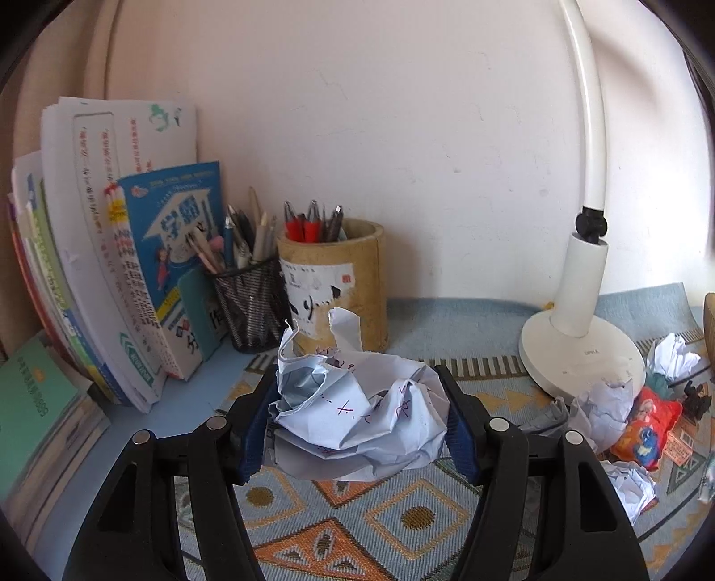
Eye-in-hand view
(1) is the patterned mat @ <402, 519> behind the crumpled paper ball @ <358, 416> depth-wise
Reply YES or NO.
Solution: YES
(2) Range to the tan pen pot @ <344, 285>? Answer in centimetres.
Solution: About 22.6 centimeters from the camera.
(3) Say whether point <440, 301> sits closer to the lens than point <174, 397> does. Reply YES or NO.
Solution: NO
